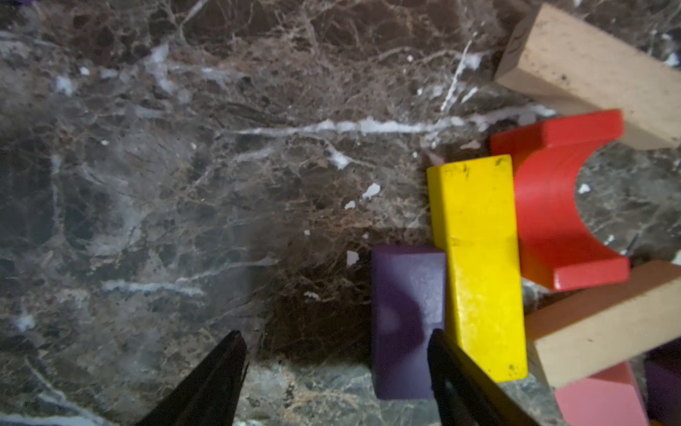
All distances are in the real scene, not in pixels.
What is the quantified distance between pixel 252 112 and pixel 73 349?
135 mm

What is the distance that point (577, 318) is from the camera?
0.352 feet

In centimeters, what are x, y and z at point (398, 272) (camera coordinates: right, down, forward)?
(2.3, 2.2, 9.7)

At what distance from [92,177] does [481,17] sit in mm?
186

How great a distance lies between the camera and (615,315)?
0.10 meters

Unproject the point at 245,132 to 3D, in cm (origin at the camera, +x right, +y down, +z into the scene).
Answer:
(-4.3, -3.4, 10.5)

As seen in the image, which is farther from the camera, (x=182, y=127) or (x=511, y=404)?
(x=182, y=127)

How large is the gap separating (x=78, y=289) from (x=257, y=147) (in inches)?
4.10

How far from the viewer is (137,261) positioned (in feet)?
0.36

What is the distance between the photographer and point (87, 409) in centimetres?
11.5

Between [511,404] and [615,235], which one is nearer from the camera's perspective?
[511,404]

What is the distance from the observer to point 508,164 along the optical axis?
0.10m

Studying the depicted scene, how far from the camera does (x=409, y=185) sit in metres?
0.11

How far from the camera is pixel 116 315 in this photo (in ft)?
0.36

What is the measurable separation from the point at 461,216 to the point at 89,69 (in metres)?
0.17

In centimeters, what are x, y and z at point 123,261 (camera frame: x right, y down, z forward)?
(-10.0, 2.1, 10.8)

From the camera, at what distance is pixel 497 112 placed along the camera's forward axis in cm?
10.9

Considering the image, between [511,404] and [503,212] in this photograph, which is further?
[503,212]

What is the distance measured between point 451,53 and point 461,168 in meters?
0.05

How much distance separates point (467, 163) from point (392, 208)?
3.5 centimetres

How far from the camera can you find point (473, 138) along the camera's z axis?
0.11 m
